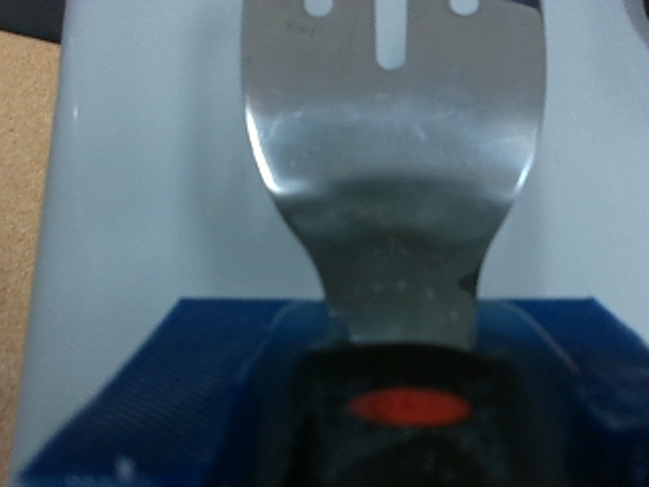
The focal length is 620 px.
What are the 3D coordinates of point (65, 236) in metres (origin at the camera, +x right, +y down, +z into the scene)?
(-0.069, -0.002, 0.159)

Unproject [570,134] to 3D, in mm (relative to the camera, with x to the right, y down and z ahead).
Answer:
(68, -31, 181)

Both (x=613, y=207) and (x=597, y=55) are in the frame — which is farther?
(x=597, y=55)

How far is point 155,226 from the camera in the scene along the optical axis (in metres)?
0.161

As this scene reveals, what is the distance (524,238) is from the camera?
163mm

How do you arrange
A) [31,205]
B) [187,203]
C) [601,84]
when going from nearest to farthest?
[187,203] < [601,84] < [31,205]

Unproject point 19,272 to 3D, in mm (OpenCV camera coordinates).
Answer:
(-216, 21, 427)

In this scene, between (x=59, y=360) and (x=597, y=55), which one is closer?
(x=59, y=360)

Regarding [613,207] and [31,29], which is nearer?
[613,207]

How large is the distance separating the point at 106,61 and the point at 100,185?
0.148ft

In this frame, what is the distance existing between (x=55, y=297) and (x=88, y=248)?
0.014 meters

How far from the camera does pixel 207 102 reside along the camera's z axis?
182 millimetres

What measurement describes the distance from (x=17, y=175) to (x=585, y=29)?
16.42 inches

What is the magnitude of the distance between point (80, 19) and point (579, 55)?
158 mm

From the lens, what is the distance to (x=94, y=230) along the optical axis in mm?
160

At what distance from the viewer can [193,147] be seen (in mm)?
174

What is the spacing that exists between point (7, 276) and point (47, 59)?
8.07 inches

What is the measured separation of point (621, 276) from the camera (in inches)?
6.25

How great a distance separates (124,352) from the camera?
14.5cm

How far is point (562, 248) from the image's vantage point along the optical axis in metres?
0.162

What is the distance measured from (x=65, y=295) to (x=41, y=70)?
0.440m

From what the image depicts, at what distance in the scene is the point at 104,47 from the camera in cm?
19.1

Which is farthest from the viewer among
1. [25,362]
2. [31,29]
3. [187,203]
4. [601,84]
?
[31,29]
